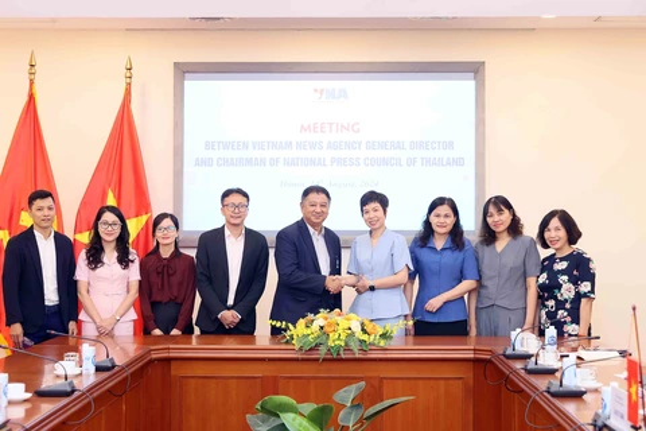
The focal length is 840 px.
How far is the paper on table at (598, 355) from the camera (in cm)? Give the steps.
Opposite edges: (576, 355), (620, 356)
Actual size ≈ 17.7 cm
Size in pixels = √((620 − 576)² + (356 − 355)²) = 44 px
Distance from the camera = focal length × actual size / size in pixels = 840 × 17.7 / 44 = 337.9 cm
